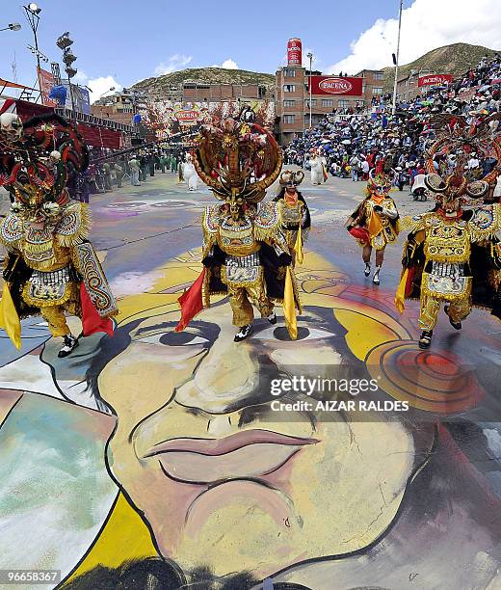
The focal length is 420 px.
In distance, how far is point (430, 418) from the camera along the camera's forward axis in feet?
10.4

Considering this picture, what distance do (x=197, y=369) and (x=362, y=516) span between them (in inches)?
77.3

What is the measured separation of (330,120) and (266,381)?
129 feet

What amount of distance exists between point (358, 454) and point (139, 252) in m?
6.26

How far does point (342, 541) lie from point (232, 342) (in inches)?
94.0

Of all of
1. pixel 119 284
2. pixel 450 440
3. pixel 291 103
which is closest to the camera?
pixel 450 440

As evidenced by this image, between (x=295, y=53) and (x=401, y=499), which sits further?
(x=295, y=53)

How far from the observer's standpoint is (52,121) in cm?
383

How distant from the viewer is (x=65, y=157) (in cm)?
379

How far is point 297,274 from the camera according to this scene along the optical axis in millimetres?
6566

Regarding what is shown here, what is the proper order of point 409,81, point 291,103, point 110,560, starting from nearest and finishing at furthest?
point 110,560 < point 409,81 < point 291,103

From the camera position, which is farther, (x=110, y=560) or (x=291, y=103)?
(x=291, y=103)

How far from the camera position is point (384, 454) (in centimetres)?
285

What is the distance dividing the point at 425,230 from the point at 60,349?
3.80 m

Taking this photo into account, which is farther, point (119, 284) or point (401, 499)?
point (119, 284)

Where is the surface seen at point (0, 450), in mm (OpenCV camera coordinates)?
(-1763, 1097, 2961)

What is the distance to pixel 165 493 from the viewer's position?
8.50 feet

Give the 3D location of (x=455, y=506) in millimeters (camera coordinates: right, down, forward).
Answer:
(1193, 1233, 2447)

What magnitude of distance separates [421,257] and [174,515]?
317 centimetres

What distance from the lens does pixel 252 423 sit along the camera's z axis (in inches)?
126

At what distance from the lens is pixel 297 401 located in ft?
11.3

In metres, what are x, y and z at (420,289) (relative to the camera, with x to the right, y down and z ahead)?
(1.69, -0.05, 4.18)

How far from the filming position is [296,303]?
169 inches
